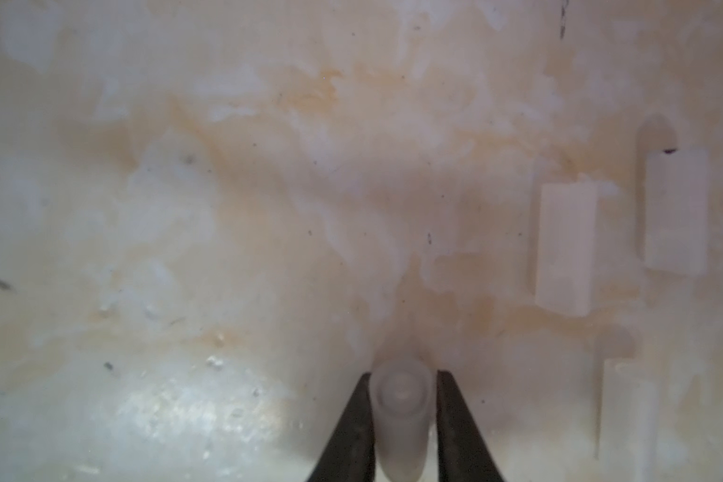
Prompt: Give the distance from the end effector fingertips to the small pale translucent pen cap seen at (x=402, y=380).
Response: approximately 0.3 in

